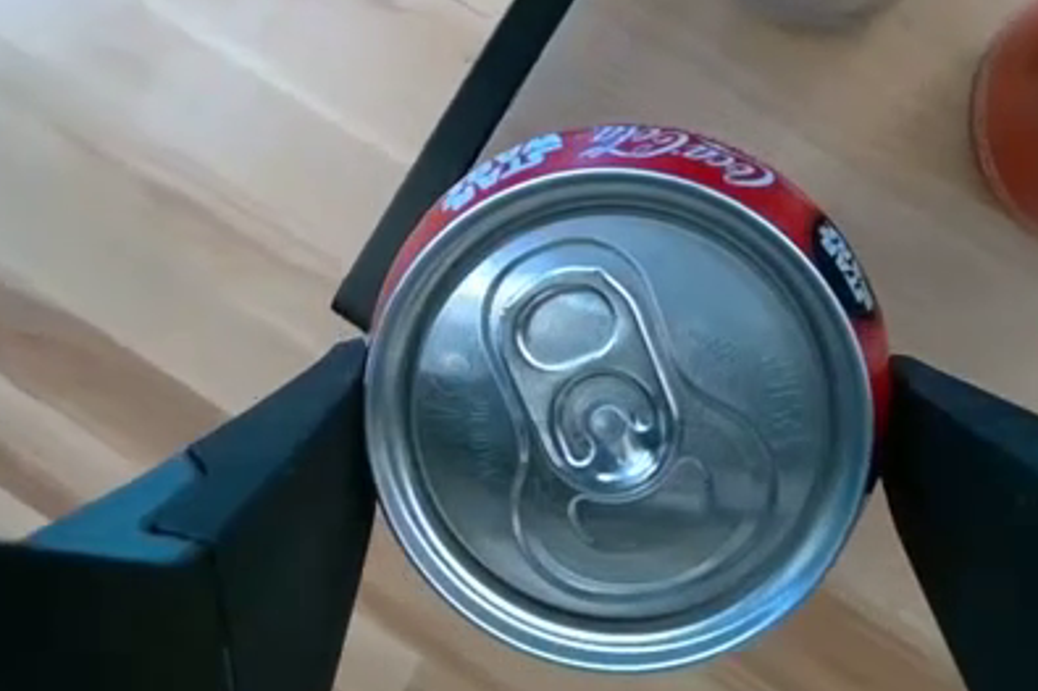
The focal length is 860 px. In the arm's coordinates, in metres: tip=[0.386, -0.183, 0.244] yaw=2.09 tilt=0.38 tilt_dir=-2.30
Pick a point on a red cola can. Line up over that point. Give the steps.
Red cola can: pixel (631, 374)
Spot straight below the gripper: (648, 390)
Offset right in the picture ≈ -0.001 m
Offset up in the picture ≈ 0.004 m
Picture right, in the arm's axes = (cos(yaw), sin(yaw)) = (cos(2.09), sin(2.09)) = (-0.496, 0.868)
Picture up, in the arm's axes = (-sin(yaw), cos(yaw)) = (-0.868, -0.496)
Move = offset right · picture right + offset up · picture up = -0.001 · (-0.496, 0.868) + 0.004 · (-0.868, -0.496) = (-0.003, -0.003) m
Target = tip + move = (0.386, -0.183) + (-0.003, -0.003) = (0.383, -0.186) m
Length of the move = √((-0.003)² + (-0.003)²) = 0.004 m
Lined up to begin with (within 0.02 m)? 0.004 < 0.02, so yes
